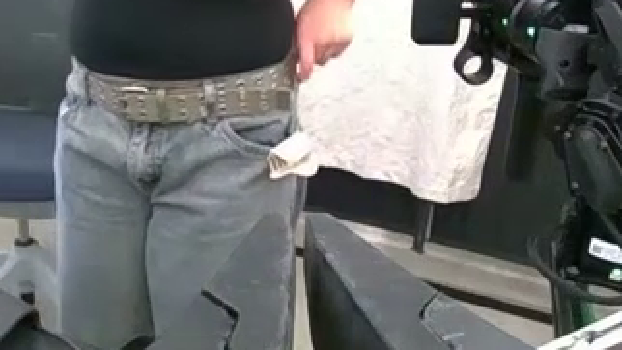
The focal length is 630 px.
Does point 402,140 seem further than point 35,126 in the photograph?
Yes

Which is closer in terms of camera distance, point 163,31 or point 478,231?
point 163,31

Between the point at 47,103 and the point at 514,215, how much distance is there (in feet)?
5.26

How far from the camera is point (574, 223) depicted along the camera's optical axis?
1.489 ft

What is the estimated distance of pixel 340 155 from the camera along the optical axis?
2381 mm

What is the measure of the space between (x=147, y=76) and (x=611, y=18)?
528 millimetres

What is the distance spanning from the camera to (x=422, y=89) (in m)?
2.19

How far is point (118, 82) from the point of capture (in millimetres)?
771

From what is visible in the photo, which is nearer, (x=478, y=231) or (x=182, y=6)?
(x=182, y=6)

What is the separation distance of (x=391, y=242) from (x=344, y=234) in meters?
2.36

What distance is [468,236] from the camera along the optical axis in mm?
2354

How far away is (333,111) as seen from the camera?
2334mm

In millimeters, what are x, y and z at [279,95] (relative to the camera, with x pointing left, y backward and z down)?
(43, -813, -104)

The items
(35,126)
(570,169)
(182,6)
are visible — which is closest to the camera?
(570,169)

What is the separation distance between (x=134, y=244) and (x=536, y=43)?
63.1 centimetres

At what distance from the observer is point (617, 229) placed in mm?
441

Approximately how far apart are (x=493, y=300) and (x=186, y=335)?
7.310 ft

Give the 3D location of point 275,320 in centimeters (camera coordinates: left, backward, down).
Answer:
(0.4, -6.9, 1.5)

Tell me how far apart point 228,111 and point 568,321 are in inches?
19.08

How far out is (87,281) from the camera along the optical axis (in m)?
0.90

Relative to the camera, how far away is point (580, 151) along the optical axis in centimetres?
43.8

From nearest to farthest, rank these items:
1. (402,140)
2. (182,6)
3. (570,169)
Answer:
(570,169)
(182,6)
(402,140)

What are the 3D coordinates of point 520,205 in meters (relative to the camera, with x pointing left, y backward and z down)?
(-0.714, -2.269, 0.101)
